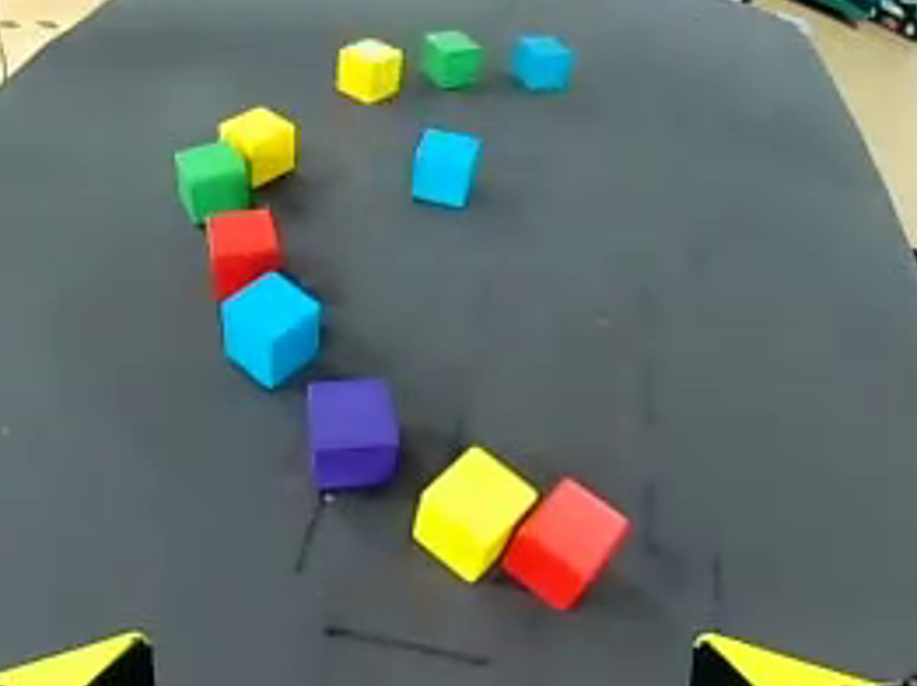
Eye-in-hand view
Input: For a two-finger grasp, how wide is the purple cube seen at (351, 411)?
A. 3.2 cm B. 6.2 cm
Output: A
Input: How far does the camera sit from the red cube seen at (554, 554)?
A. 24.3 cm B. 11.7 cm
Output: A
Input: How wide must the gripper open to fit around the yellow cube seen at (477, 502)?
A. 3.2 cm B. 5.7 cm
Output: A
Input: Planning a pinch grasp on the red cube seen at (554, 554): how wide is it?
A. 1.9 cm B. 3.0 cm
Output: B
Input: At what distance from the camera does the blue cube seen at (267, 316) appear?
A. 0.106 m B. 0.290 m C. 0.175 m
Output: B
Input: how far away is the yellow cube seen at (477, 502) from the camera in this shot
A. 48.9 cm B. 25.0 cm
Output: B
